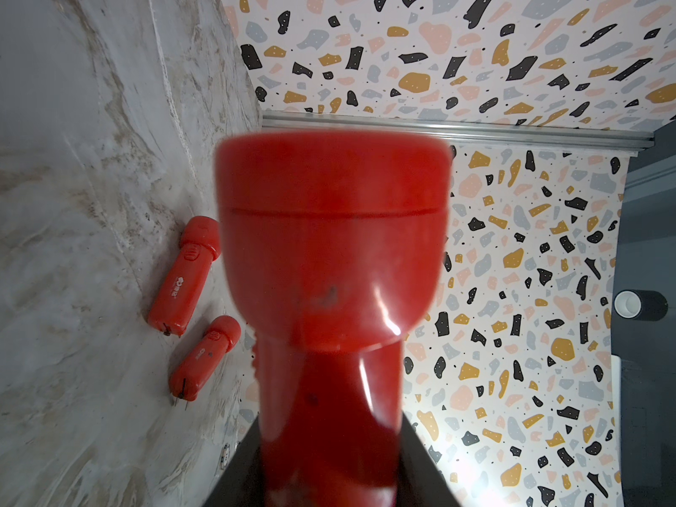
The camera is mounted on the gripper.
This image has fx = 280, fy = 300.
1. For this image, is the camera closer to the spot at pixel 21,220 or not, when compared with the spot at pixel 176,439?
yep
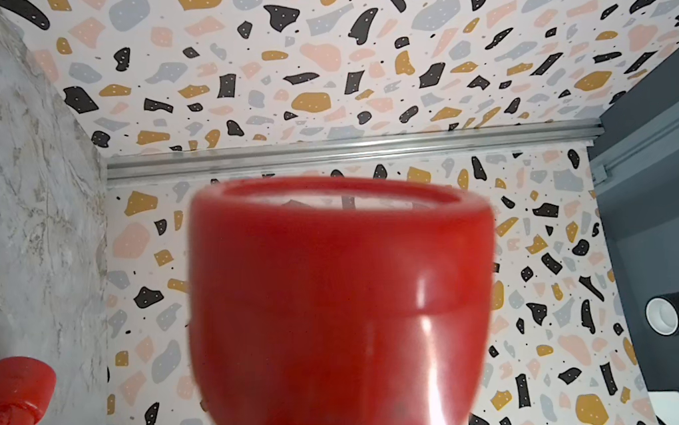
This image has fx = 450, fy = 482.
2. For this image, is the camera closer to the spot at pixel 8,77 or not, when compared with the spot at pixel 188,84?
yep
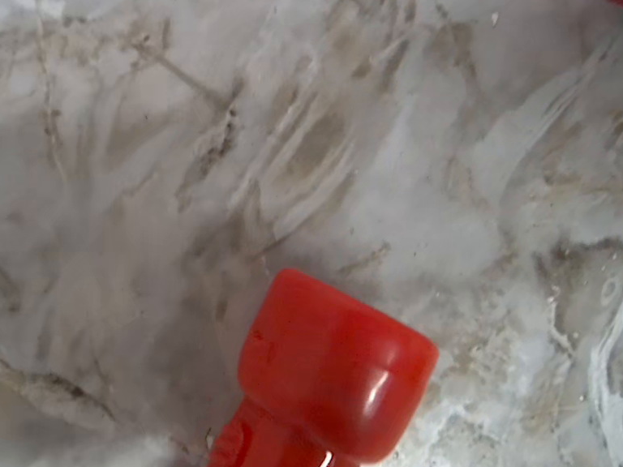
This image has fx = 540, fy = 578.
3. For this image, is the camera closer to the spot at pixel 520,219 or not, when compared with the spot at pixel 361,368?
nope
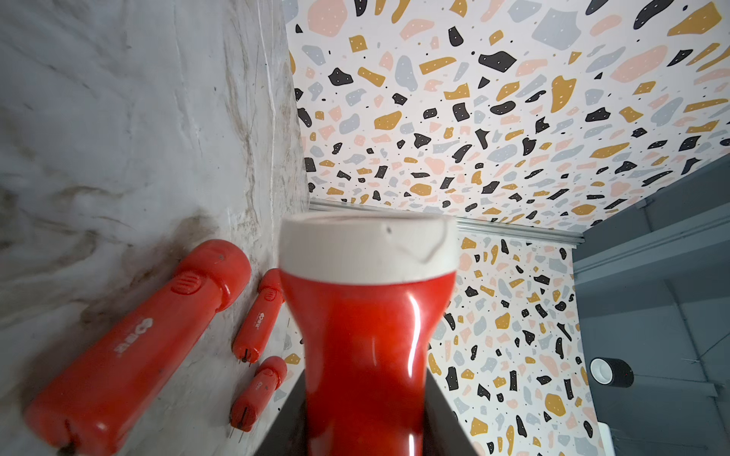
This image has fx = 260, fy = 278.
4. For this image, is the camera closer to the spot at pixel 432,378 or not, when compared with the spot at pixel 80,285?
yep
